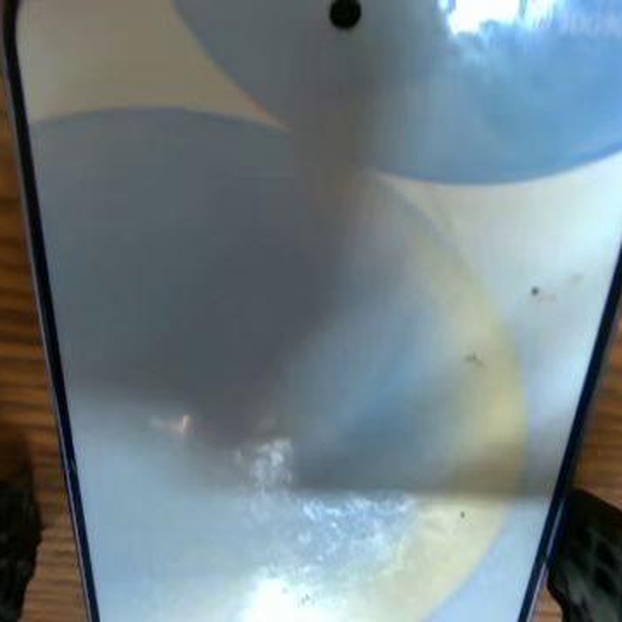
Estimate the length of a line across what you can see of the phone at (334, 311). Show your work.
Real size ≈ 7.5 cm
Edge pixels: (40, 311), (617, 311)
Size in the image = 617 − 40 = 577 px
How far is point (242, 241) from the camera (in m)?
0.069
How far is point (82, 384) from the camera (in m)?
0.078
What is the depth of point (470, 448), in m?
0.080
